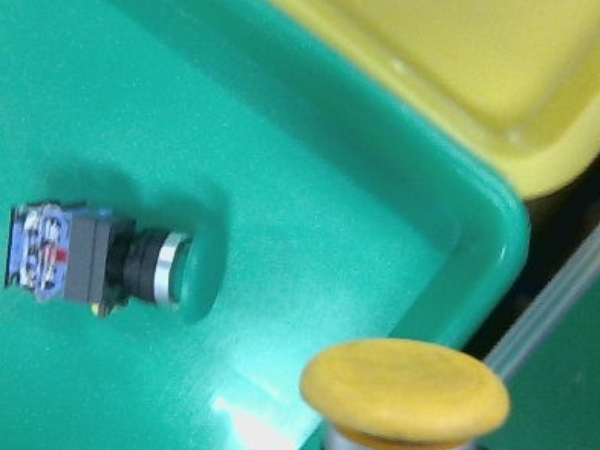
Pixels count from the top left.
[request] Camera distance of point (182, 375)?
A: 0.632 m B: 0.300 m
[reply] B
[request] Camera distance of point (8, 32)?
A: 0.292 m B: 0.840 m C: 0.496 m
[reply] A
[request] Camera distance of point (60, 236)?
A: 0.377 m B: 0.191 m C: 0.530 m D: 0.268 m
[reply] D
